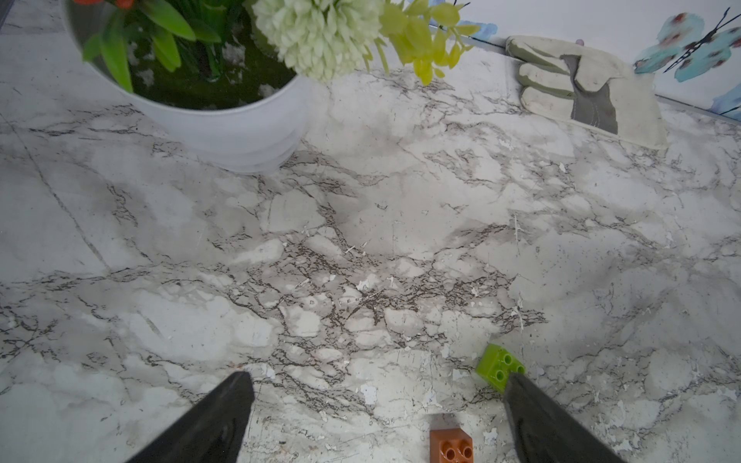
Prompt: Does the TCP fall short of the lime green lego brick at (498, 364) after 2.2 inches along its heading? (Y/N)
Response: Y

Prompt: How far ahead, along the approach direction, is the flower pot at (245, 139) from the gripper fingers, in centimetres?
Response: 11.0

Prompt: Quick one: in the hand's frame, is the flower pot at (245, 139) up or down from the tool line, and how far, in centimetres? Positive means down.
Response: -6.5

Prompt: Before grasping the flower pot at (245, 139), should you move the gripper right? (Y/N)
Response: N

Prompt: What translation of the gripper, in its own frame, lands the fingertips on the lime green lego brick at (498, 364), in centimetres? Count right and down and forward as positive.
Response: [11.6, 12.1, 10.4]

